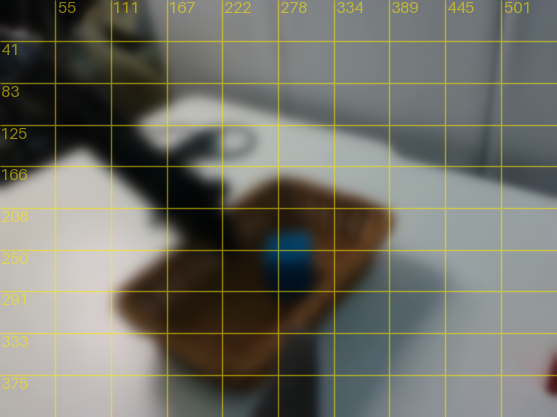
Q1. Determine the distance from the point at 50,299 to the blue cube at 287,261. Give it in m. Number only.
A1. 0.310

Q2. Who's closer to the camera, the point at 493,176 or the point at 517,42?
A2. point at 517,42

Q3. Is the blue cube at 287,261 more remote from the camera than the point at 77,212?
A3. no

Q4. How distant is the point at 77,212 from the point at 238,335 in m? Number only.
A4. 0.395

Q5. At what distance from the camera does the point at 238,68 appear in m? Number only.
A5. 1.137

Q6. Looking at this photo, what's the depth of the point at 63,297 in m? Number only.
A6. 0.665

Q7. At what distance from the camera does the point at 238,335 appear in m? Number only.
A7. 0.571

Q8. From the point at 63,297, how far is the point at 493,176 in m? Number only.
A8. 0.660

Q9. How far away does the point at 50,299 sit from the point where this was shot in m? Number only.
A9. 0.665

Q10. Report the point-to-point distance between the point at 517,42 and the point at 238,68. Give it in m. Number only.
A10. 0.588

